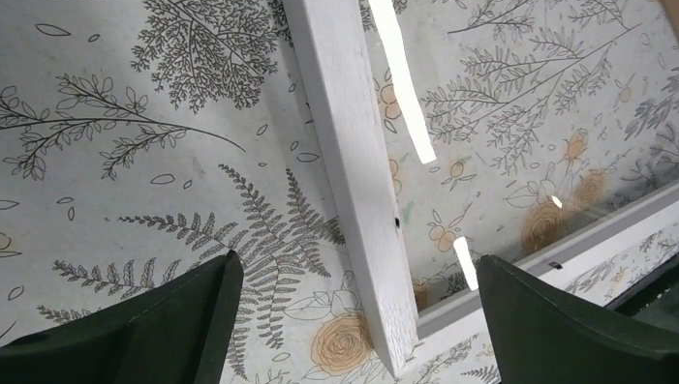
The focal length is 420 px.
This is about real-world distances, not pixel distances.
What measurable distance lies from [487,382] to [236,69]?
267mm

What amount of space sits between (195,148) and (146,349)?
99 millimetres

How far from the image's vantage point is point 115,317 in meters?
0.089

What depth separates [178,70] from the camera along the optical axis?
0.159 m

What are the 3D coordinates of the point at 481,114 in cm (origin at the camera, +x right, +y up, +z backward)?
(7.5, 4.1, -21.6)

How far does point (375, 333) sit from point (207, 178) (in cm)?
12.0

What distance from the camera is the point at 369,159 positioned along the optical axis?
0.181m

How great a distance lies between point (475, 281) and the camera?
25.2 centimetres

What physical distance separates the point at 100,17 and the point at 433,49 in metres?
0.134

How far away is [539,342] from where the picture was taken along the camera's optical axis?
9.3 cm

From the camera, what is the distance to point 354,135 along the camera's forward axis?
0.581 feet

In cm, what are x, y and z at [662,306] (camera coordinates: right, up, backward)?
(29.0, -10.3, -35.0)

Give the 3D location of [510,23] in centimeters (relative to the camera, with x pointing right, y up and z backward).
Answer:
(8.6, 8.5, -20.6)

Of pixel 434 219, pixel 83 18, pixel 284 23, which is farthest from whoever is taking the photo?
pixel 434 219

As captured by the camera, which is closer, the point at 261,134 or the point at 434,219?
the point at 261,134

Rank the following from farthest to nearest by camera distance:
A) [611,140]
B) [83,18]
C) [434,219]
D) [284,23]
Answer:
[611,140] > [434,219] > [284,23] > [83,18]

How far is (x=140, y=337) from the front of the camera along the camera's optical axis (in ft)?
0.274

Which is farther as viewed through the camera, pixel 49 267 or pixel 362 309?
pixel 362 309

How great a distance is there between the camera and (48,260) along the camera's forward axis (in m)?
0.162

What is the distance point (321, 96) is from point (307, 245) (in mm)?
71

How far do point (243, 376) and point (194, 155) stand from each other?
4.54 inches

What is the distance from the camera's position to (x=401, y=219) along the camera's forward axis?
21.7 cm
